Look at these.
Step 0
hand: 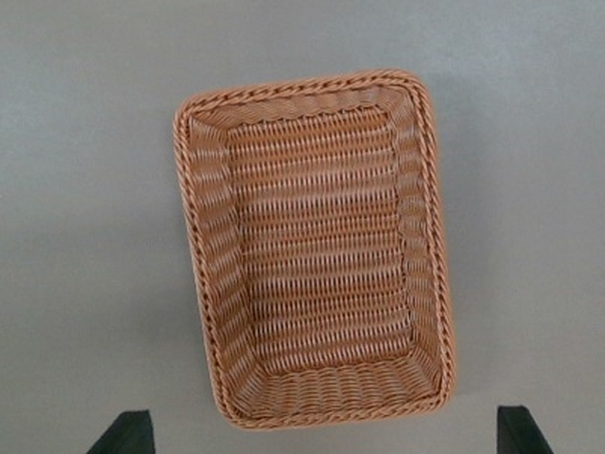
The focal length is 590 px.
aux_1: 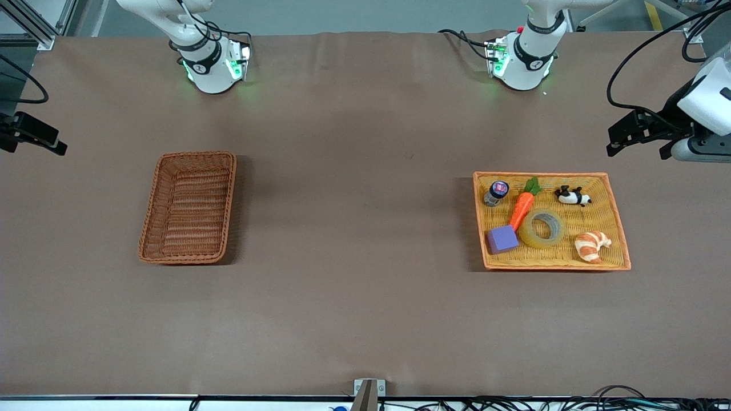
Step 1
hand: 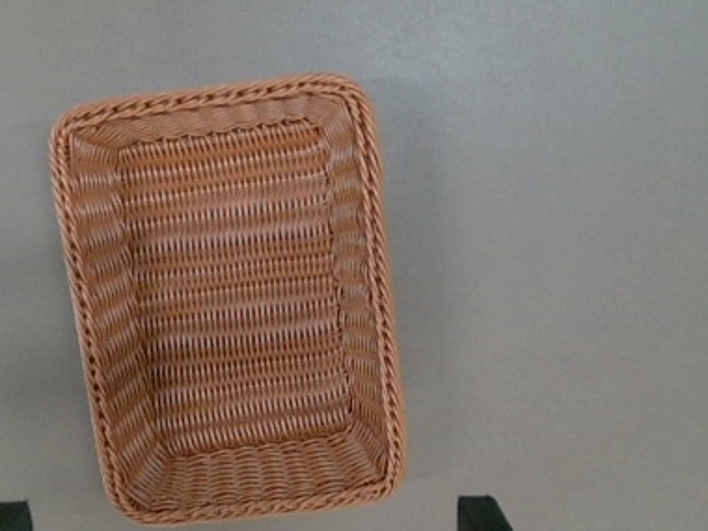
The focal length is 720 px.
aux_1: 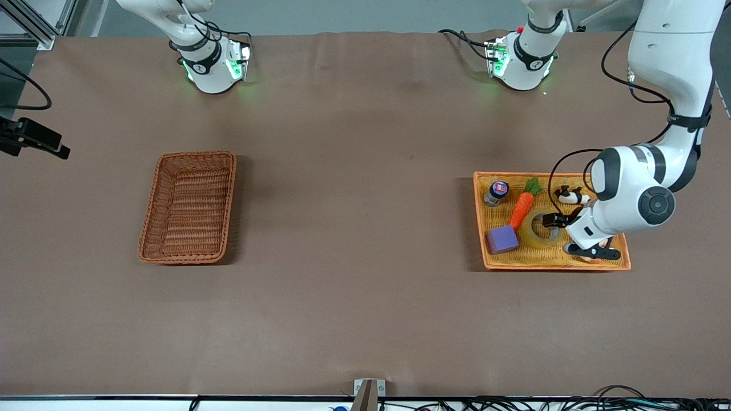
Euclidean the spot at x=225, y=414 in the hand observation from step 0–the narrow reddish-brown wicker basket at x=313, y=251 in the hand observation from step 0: 18.7 cm.
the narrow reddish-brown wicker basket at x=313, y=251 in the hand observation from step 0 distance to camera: 62.6 cm.
